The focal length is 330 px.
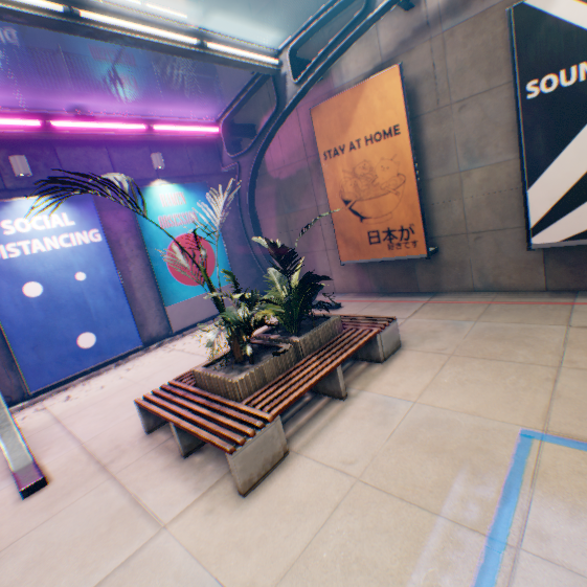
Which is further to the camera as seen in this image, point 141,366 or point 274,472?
point 141,366

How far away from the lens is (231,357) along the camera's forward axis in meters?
5.61

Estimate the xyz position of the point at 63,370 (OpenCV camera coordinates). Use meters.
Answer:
(-5.58, 1.87, 8.50)

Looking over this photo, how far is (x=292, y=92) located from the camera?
839 cm

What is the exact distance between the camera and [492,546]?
2653 mm

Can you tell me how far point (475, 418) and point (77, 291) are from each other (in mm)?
9083

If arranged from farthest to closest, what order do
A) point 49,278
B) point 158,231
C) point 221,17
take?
1. point 221,17
2. point 158,231
3. point 49,278

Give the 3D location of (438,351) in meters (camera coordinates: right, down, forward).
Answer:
(2.60, 1.02, 5.88)

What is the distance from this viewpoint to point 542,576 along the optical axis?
7.82 feet

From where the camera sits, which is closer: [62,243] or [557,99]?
[557,99]

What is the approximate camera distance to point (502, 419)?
12.9ft

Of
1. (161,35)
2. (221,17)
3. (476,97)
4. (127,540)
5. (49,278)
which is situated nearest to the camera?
(127,540)

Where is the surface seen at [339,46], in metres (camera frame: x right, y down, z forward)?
(1.02, -5.41, 7.12)

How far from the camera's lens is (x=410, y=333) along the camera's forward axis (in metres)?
6.89

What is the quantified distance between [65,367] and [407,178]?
31.1ft

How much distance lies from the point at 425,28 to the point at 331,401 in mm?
8273

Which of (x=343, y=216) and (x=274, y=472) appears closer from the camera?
(x=274, y=472)

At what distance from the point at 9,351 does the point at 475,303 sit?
10599mm

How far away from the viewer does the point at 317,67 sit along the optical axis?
7.70m

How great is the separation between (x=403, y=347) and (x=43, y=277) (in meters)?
8.34

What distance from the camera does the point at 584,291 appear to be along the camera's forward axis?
6.80 m

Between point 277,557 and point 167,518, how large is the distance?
1.45 m

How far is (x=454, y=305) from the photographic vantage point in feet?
25.7
